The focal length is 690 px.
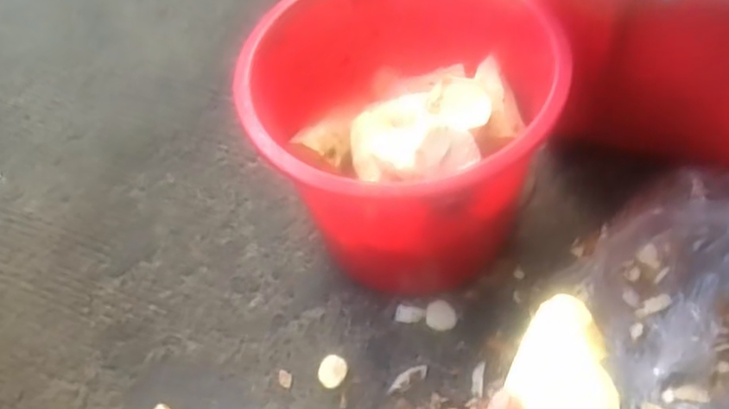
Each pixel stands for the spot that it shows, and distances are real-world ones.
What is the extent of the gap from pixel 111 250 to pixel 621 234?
626mm

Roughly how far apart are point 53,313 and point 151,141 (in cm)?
27.0

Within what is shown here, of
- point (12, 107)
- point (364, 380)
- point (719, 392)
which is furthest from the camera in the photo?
point (12, 107)

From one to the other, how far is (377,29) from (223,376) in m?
0.439

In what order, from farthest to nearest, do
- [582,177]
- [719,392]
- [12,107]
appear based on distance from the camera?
[12,107] > [582,177] > [719,392]

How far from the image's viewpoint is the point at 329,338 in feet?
2.648

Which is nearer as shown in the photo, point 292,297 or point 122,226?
point 292,297

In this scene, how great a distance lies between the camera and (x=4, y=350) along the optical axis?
0.852m

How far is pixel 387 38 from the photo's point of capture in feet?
2.688

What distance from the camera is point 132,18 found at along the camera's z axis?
118.2cm

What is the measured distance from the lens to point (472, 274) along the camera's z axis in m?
0.816

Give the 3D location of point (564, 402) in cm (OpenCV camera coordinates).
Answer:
(8.7, 8.6, 29.7)

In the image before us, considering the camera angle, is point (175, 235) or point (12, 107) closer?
point (175, 235)

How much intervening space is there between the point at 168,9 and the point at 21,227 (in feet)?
1.450

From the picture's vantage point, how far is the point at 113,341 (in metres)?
0.837

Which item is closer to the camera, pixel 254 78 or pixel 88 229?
pixel 254 78

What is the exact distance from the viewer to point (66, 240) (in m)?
0.927

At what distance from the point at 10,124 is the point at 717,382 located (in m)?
0.986

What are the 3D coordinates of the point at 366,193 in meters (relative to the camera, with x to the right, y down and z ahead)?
(0.002, -0.010, 0.634)

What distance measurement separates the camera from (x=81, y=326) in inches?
33.58

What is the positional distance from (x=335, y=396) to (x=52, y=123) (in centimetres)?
60.6

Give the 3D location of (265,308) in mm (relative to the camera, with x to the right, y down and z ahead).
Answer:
(-118, 125, 837)

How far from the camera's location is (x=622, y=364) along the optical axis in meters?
0.642
